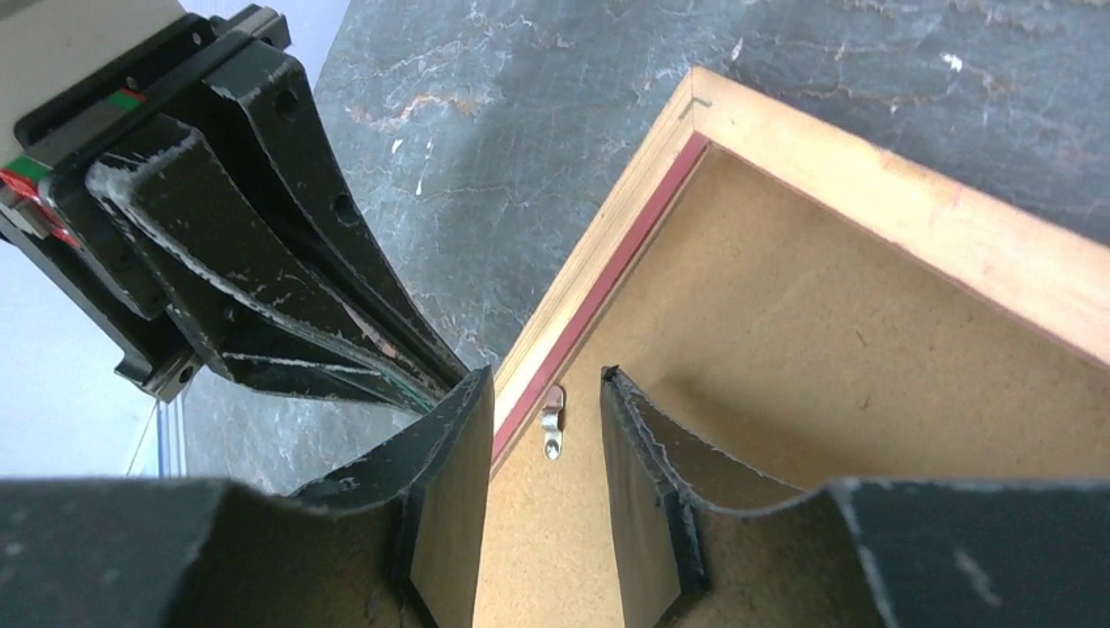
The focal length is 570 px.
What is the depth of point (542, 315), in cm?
18.0
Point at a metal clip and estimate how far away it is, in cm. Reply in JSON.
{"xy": [553, 402], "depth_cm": 18.4}
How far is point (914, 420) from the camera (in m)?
0.113
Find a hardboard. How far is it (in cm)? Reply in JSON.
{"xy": [846, 366], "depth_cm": 12.4}
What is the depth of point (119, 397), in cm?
63.7
